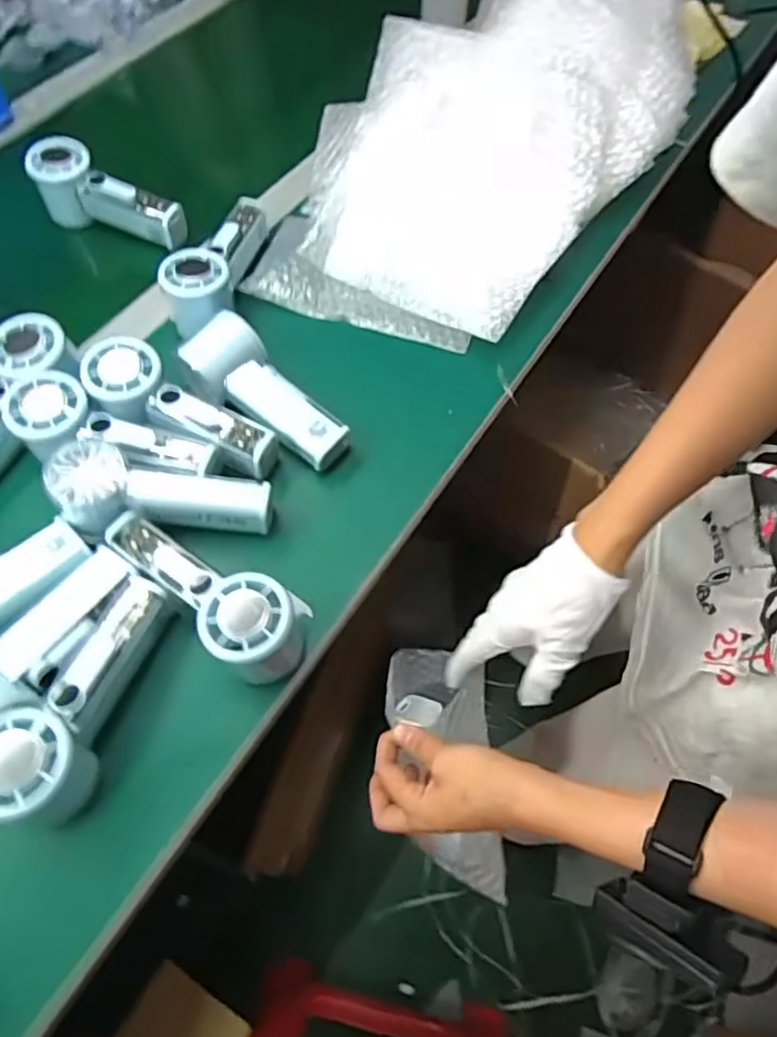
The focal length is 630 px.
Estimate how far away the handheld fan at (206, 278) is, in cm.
56.2
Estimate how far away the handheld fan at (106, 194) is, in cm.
61.7
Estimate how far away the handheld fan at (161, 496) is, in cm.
45.8
